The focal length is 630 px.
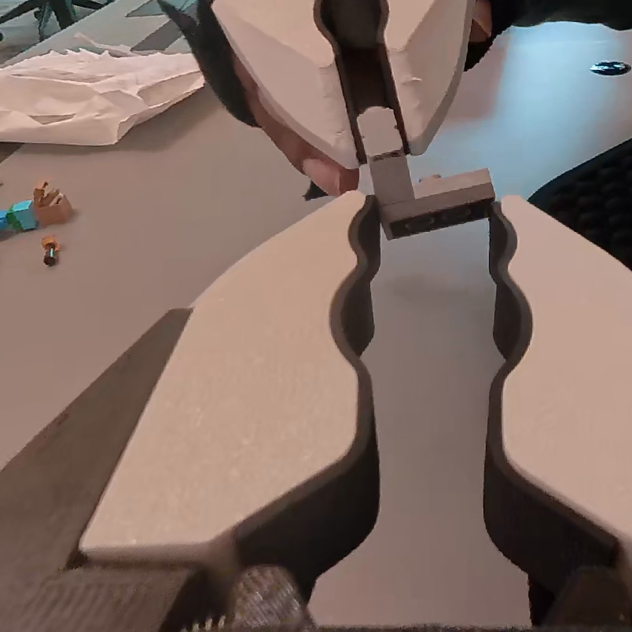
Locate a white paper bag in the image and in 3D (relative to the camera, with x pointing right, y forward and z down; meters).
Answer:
(53, 97), at (-0.210, 0.567, -0.189)

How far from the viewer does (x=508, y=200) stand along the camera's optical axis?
0.379 feet

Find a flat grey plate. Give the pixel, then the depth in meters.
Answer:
(444, 202), 0.124 meters

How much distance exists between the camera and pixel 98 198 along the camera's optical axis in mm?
482

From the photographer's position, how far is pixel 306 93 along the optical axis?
0.14 metres

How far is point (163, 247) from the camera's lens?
0.42 metres

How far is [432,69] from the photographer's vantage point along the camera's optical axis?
13.2cm
